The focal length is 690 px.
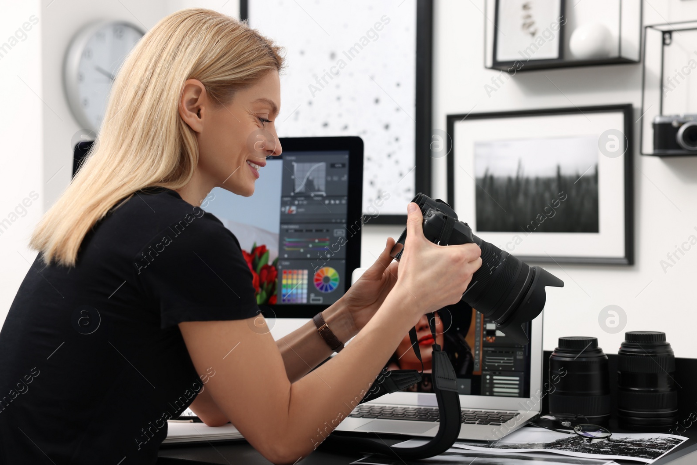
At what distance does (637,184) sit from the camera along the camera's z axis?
2.07m

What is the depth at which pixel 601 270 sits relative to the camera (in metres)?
2.13

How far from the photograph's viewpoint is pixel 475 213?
232 centimetres

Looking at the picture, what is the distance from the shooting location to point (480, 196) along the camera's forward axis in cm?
232

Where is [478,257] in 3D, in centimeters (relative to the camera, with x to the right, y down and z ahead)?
(18, 3, 95)

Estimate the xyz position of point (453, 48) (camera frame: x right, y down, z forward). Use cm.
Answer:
(35, -62, 235)

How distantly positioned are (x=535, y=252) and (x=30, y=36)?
177cm

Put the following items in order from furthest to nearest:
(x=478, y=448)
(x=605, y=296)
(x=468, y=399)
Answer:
1. (x=605, y=296)
2. (x=468, y=399)
3. (x=478, y=448)

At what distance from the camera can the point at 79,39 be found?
234 cm

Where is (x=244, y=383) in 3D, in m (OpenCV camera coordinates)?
(-0.12, 0.17, 0.80)

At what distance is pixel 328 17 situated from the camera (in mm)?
2529

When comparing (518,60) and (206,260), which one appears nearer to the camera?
(206,260)

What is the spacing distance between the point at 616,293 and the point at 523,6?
3.06 feet

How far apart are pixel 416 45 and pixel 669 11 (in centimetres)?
78

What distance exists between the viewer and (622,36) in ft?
6.82

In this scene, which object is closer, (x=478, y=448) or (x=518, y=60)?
(x=478, y=448)

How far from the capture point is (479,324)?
1.16 m

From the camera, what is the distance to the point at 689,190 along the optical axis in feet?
6.53

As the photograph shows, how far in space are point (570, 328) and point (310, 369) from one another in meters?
1.26

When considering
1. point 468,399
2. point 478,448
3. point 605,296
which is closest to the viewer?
point 478,448

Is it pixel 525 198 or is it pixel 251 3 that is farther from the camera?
pixel 251 3

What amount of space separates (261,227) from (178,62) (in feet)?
1.69

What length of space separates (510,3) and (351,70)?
0.60 metres
